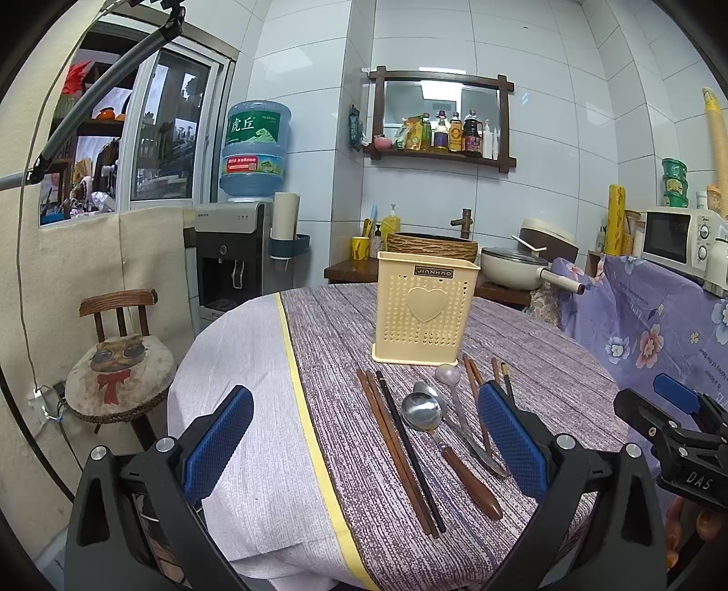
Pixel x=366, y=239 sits 129.2 centimetres from the camera.
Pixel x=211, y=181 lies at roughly 98.6 centimetres from the camera.
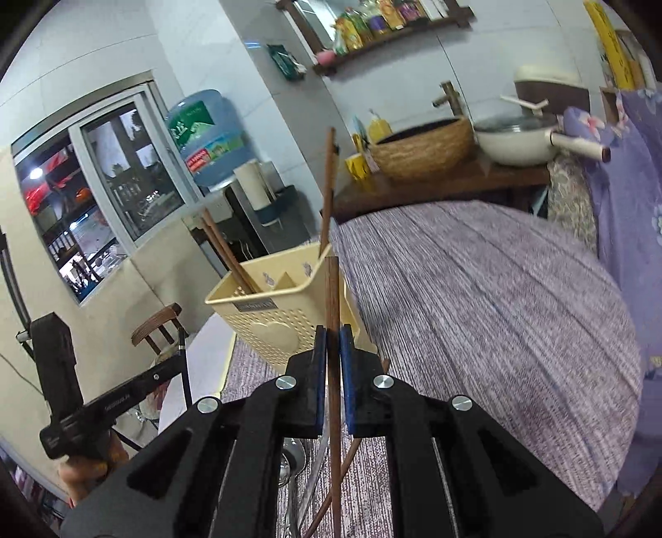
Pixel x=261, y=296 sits 20.7 centimetres from the camera.
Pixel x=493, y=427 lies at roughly 4.8 centimetres from the camera.
